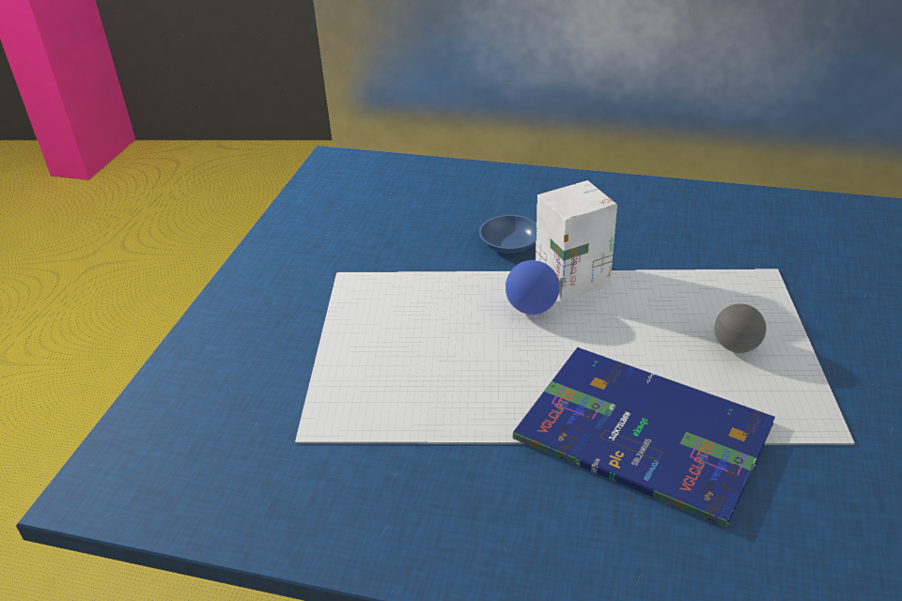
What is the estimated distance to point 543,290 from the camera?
1033 mm

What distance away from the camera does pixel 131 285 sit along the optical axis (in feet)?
9.129

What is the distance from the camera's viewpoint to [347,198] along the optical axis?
4.329ft

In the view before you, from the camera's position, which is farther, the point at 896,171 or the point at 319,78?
the point at 319,78

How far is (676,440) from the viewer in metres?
0.888

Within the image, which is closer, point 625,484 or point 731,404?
point 625,484

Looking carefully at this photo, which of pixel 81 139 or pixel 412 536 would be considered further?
pixel 81 139

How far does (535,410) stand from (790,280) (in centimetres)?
41.9

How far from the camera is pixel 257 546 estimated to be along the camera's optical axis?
0.821 metres

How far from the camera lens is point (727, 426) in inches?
35.44

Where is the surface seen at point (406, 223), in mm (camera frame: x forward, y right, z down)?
(1257, -65, -111)

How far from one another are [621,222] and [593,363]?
12.75 inches

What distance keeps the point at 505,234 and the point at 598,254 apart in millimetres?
182

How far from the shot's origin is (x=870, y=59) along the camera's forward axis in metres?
1.241

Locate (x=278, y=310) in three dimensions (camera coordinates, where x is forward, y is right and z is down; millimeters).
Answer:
(1107, -220, 13)

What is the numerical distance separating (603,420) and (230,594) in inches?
49.33

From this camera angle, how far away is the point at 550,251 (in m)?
1.080
